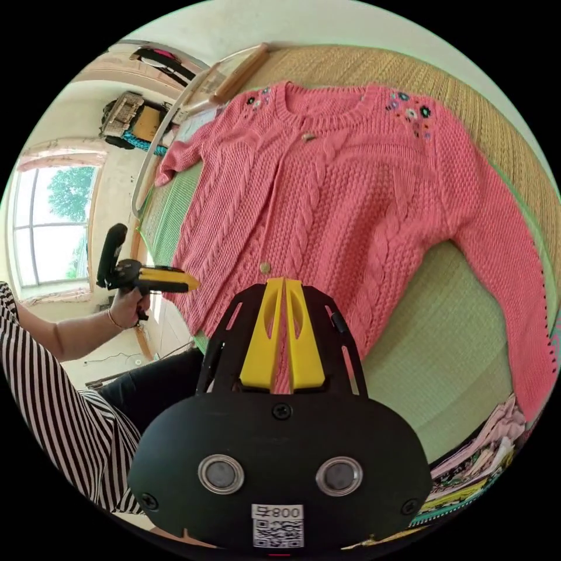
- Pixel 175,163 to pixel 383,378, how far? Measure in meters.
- That's roughly 0.697 meters.
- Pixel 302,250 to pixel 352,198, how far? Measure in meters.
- That's roughly 0.091 meters.
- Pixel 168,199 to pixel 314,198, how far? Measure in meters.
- That's roughly 0.526 meters.
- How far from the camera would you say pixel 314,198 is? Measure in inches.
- Looks like 7.4 inches.
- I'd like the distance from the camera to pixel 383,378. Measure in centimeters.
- Maybe 18.2 centimeters.
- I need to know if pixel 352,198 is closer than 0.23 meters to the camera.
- Yes
